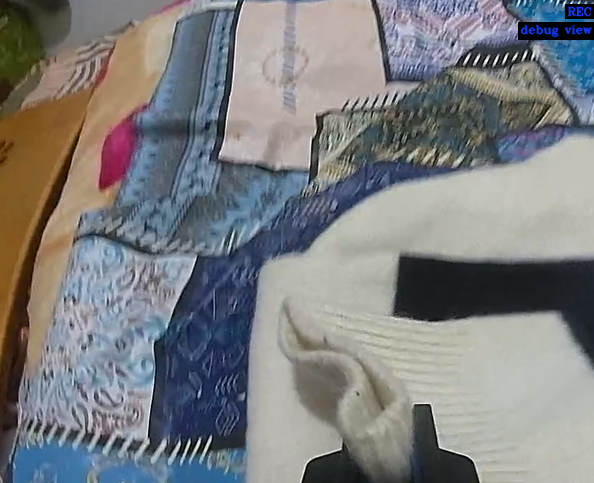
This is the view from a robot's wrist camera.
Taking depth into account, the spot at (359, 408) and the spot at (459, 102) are 336mm apart.
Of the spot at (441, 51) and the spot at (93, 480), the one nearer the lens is the spot at (93, 480).
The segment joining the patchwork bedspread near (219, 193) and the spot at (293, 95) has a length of 151mm.
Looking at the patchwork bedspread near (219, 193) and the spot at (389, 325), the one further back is the patchwork bedspread near (219, 193).
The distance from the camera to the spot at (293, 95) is 452mm.
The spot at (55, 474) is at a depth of 206mm.
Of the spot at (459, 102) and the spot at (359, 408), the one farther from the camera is the spot at (459, 102).
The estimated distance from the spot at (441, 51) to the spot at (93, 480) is 484mm.
